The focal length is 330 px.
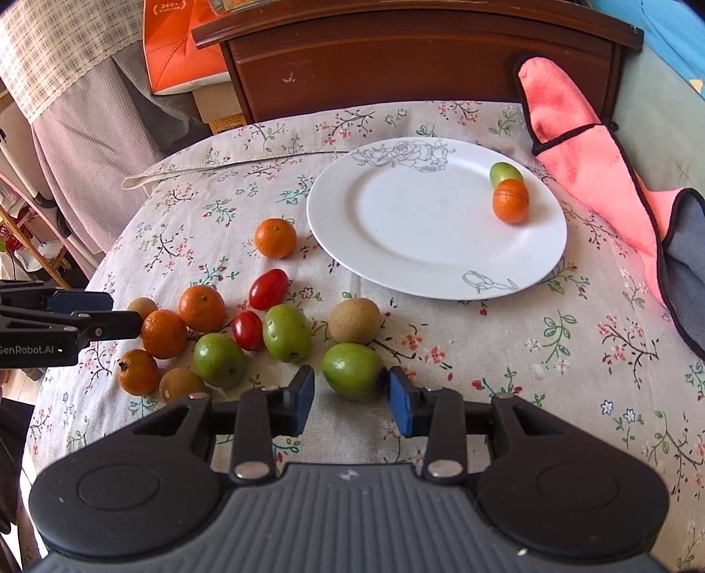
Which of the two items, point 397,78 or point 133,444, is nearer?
point 133,444

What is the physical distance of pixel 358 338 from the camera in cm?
17.3

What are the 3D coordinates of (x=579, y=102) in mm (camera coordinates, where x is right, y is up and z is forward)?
(226, 190, 218)

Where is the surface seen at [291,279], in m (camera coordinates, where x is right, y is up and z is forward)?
(-0.039, 0.012, 0.225)

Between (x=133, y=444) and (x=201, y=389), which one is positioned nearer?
(x=133, y=444)

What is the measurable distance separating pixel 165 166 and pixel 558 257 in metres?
0.442

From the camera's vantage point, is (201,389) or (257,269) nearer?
(201,389)

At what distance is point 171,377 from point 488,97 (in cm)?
38.3

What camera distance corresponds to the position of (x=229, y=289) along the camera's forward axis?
22.9cm

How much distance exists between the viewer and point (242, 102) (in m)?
0.339

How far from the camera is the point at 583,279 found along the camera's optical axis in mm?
193

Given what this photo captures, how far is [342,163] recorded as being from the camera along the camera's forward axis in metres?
0.280

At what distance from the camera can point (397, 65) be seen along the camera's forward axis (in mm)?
276

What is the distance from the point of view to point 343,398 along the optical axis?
0.167m

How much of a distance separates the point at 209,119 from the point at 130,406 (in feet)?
1.585

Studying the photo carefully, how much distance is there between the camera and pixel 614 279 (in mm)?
190

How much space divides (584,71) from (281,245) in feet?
1.208

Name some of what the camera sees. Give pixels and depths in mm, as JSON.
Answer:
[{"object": "round green fruit", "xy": [354, 371], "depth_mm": 137}, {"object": "floral-cloth table", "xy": [529, 353], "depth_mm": 167}]
